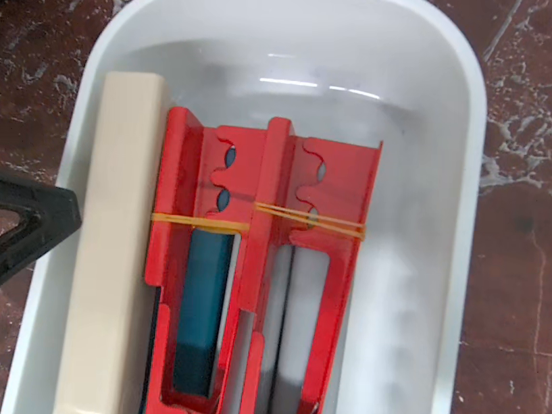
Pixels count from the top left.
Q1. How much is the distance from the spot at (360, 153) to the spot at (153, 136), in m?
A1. Looks like 0.084 m.

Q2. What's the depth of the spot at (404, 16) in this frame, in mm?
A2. It's roughly 187 mm from the lens.

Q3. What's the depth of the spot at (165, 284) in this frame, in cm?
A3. It's roughly 17.8 cm from the lens.

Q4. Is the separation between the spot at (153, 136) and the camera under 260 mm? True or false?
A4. true

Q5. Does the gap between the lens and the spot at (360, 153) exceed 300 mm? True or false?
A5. false

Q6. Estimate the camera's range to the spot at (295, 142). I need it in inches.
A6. Approximately 7.6 in.

